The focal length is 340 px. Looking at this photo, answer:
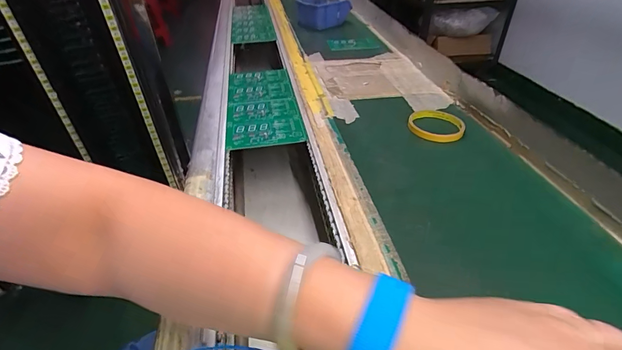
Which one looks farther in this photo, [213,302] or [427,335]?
[213,302]

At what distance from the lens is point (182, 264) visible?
21.6cm

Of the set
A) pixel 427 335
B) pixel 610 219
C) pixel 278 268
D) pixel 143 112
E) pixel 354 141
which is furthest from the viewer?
pixel 143 112

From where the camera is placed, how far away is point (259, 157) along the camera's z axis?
651mm

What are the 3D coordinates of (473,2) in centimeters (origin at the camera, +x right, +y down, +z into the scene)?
(114.0, -121.3, 239.6)

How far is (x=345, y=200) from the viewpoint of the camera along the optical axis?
39.6cm

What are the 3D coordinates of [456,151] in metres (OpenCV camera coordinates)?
(0.205, -0.033, 0.481)

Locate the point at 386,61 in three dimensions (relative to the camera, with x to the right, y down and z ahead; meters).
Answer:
(0.176, -0.263, 0.792)

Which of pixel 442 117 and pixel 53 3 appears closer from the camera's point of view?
pixel 442 117

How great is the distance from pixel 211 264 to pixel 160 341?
11.2 centimetres

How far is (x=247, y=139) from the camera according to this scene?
54.1 centimetres

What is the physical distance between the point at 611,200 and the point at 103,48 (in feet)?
3.648

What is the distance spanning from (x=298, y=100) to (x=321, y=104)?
0.197 ft

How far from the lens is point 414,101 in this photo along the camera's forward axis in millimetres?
625

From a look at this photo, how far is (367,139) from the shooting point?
527 mm

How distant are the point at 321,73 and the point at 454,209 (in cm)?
45.9

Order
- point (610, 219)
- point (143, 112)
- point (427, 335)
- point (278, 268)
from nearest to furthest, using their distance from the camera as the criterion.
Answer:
point (427, 335), point (278, 268), point (610, 219), point (143, 112)

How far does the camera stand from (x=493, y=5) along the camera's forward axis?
2358mm

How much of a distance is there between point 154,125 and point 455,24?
2.407 m

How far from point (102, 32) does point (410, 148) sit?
0.882m

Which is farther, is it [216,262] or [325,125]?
[325,125]

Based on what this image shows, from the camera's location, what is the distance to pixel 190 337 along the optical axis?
27.2 cm

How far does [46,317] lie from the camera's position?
83.4 centimetres
